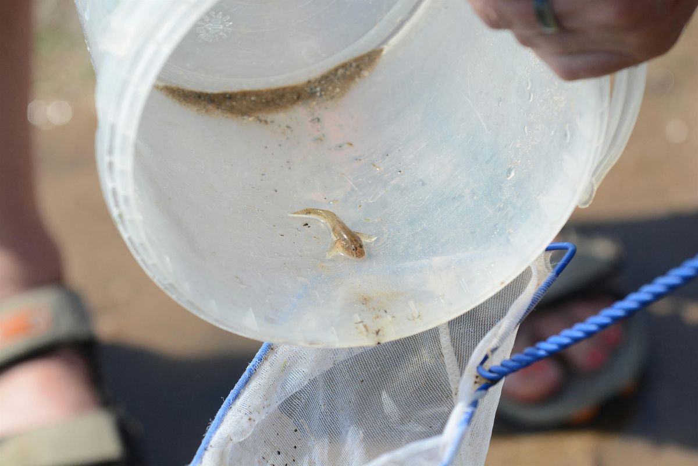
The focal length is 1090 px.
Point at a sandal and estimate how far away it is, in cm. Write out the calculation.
Pixel: (618, 365)
Edges: (566, 424), (611, 241)
Apparent size = sqrt((611 - 566)^2 + (424 - 241)^2) = 188 px
True size ≈ 11.0 cm
Depth = focal length * true size / apparent size = 1090 * 11.0 / 188 = 63.8 cm
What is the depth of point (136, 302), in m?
0.70
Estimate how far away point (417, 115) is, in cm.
50.4
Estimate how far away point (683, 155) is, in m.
0.72
